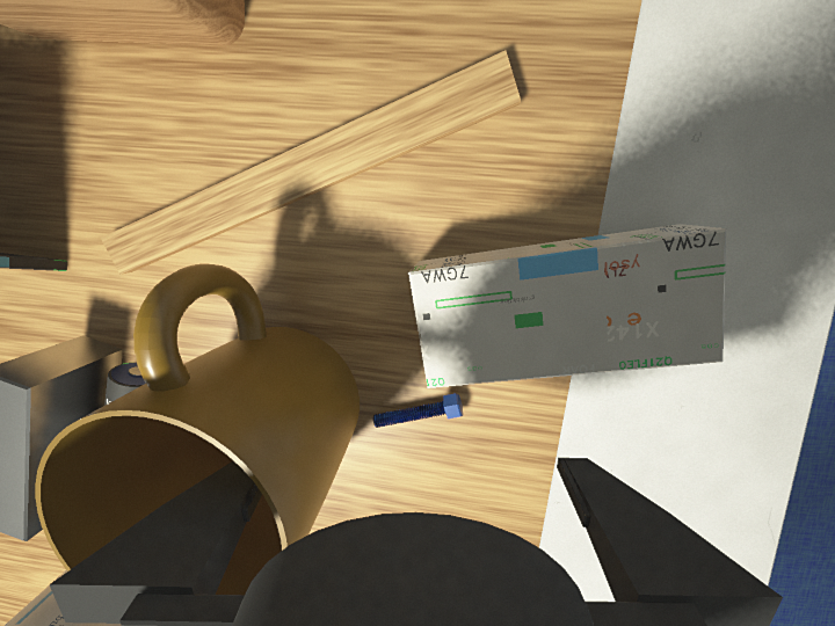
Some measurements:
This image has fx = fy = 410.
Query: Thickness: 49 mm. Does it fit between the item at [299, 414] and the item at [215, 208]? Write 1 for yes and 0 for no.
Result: 0
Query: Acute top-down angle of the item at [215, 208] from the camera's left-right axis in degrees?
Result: 21
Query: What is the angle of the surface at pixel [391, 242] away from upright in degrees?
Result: 90
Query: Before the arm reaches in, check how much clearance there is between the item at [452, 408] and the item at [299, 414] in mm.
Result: 7
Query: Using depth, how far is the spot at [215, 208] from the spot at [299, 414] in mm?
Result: 89
